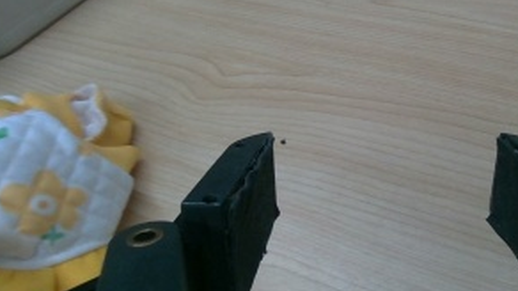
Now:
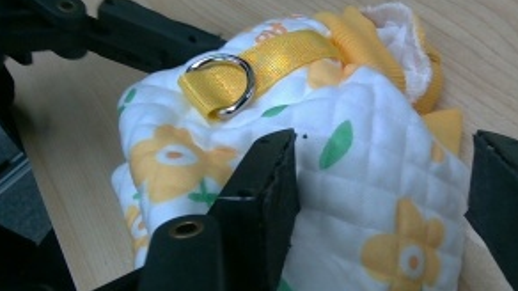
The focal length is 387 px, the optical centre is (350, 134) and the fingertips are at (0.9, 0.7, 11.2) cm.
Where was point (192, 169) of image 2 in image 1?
out of view
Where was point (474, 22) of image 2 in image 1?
[164, 88]
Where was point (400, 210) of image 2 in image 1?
[40, 175]
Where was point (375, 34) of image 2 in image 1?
[68, 103]
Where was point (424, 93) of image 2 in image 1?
[102, 133]
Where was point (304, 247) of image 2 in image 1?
out of view
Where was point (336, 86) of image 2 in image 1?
[3, 116]
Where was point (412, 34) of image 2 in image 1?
[94, 99]
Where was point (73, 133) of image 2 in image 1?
out of view
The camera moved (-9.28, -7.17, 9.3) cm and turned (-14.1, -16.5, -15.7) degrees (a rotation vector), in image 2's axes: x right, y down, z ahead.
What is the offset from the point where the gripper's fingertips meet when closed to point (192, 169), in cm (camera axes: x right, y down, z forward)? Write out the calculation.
In image 1: out of view, so can't triangulate
Depth by eye: about 8.2 cm
Right of the camera = (x - centre x) * depth / focal length = (192 - 350) * 8.2 / 387 = -3.3 cm
Down from the camera = (y - centre y) * depth / focal length = (169 - 134) * 8.2 / 387 = 0.7 cm
Offset = (right, down, depth) - fingertips = (-3.3, 0.7, 8.2) - (0.9, 0.7, 11.2) = (-4.2, 0.0, -3.0) cm
If I closed now, would that point be between the fingertips? maybe
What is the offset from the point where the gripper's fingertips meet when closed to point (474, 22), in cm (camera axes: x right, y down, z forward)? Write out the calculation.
In image 1: (164, 88)
Lens distortion: small
Corrected for the turn = (164, 88) rotated by (14.1, 16.5, 15.7) degrees = (310, -39)
Shift in x = 310 - 474 = -164 px
Pixels from centre = 310 - 350 = -40 px
Depth = (focal length * move right - pixels from centre * move ahead) / shift = (387 * (-9.28) - (-40) * 9.3) / (-164) = (-3591.36 - (-372)) / (-164) = -3219.36 / (-164) = 19.6 cm
Right of the camera = (x - centre x) * depth / focal length = (474 - 350) * 19.6 / 387 = 6.3 cm
Down from the camera = (y - centre y) * depth / focal length = (22 - 134) * 19.6 / 387 = -5.7 cm
Offset = (right, down, depth) - fingertips = (6.3, -5.7, 19.6) - (0.9, 0.7, 11.2) = (5.4, -6.4, 8.4) cm
If I closed now, would that point be between the fingertips? no
